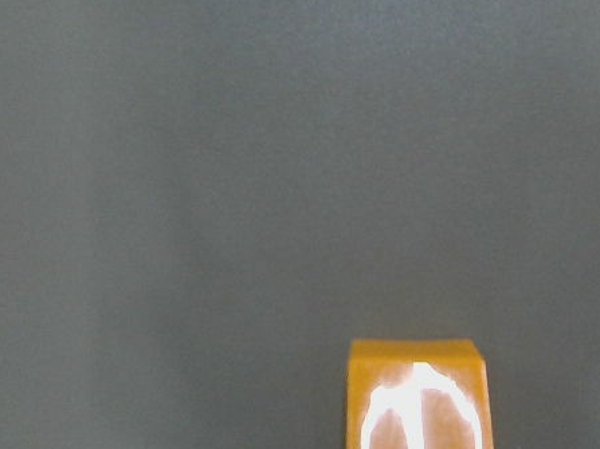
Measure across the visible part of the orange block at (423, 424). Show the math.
Actual span ≈ 2.9 cm
Endpoints: (346, 424), (490, 424)
Span in pixels = 490 - 346 = 144 px
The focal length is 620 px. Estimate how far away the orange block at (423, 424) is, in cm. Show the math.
Depth = focal length · actual span / span in pixels = 620 · 2.9 / 144 = 12.5 cm
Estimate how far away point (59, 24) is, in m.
0.163
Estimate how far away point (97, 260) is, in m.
0.162
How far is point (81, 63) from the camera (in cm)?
16.3
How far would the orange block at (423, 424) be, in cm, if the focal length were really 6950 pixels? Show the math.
Depth = focal length · actual span / span in pixels = 6950 · 2.9 / 144 = 140.0 cm
